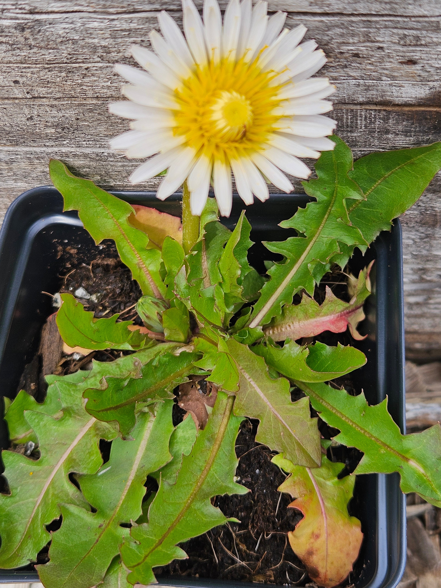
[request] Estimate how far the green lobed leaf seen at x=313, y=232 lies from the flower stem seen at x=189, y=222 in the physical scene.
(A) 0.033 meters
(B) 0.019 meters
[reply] A
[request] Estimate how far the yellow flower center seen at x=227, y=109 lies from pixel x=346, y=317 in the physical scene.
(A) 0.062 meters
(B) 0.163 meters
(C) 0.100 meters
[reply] A
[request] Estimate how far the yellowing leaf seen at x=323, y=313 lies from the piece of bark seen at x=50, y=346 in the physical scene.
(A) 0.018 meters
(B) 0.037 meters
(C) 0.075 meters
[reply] C
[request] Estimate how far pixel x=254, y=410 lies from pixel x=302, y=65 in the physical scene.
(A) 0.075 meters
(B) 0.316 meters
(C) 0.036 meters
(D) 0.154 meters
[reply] A
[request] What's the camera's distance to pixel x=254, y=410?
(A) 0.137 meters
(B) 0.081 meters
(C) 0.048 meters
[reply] A
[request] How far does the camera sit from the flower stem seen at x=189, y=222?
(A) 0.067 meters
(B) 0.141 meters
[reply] B
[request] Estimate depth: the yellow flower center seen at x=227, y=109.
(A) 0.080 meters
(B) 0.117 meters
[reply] B
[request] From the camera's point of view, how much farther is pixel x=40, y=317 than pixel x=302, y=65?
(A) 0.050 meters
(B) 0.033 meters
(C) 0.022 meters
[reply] A
